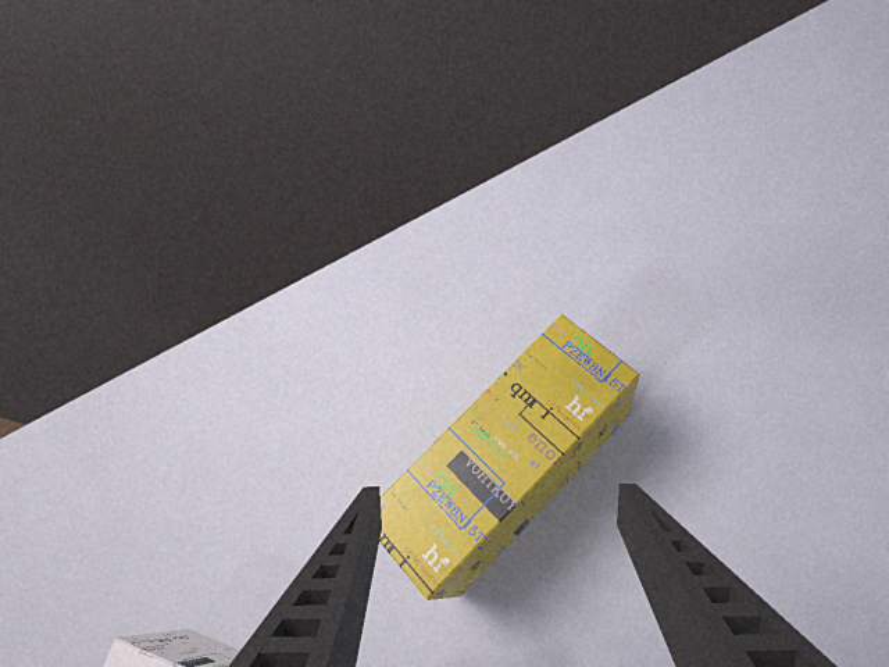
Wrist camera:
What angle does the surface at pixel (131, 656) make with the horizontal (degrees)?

1

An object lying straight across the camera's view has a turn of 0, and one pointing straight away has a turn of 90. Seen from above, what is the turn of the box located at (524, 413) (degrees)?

43

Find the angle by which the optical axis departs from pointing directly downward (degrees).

27

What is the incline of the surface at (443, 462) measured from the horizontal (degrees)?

0

